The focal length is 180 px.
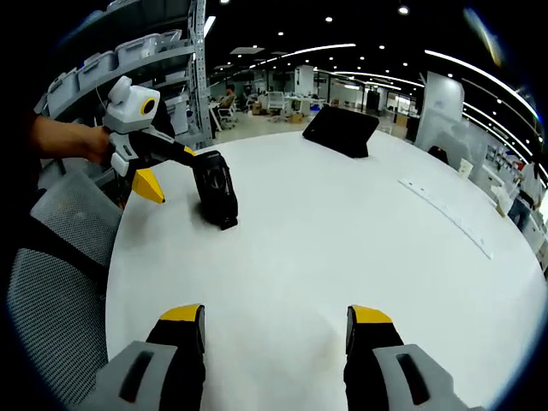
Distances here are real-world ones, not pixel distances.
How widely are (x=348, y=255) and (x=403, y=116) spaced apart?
18.561ft

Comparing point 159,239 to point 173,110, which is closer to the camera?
point 159,239

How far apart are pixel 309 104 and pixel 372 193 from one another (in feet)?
14.881

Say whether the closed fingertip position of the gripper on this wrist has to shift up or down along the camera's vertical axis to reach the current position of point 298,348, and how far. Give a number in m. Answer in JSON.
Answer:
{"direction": "down", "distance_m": 0.050}

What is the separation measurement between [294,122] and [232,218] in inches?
168.63

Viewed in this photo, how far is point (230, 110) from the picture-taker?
3.938 m

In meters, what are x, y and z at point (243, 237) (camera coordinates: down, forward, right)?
(0.025, 0.224, -0.041)

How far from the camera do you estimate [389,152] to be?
48.2cm

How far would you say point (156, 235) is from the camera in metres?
0.231

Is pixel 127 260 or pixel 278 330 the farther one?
pixel 127 260

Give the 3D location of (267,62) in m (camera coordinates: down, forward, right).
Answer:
(-5.078, 4.346, -0.298)

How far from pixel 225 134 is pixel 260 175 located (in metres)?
3.455

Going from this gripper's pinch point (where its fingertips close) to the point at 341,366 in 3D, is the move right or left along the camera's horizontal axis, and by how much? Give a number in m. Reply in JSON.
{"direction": "right", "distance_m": 0.050}

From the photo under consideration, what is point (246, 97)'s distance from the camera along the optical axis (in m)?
4.785

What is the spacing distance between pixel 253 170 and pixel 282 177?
0.238ft

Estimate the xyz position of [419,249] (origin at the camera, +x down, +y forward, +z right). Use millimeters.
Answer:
(45, 195, 202)

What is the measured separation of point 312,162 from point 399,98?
601.6 cm

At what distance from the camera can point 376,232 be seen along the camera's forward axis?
0.223m

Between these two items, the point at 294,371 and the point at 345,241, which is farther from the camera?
the point at 345,241

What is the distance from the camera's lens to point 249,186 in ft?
1.066

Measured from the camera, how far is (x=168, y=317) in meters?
0.079

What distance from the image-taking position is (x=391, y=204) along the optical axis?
271 millimetres

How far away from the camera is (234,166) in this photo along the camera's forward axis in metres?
0.404

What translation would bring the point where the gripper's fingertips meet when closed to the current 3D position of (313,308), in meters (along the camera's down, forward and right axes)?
(0.024, 0.027, 0.031)

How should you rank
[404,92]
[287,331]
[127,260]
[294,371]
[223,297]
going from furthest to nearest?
[404,92] > [127,260] > [223,297] > [287,331] > [294,371]

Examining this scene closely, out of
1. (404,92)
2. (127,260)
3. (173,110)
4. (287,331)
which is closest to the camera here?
(287,331)

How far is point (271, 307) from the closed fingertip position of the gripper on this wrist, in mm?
38
